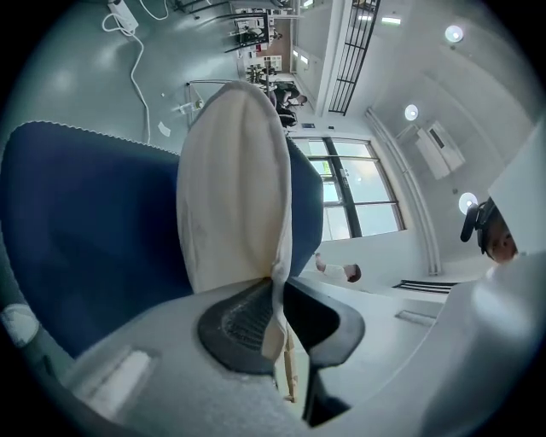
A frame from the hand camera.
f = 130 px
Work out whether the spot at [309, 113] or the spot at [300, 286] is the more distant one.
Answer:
The spot at [309, 113], by depth.
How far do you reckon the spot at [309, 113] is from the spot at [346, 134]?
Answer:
Just about 1.44 m.
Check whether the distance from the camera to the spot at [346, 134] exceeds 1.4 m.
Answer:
yes
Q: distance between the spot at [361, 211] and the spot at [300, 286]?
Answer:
That's roughly 3.81 m.
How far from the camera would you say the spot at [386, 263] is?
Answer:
The spot at [386, 263] sits about 2.38 m away.
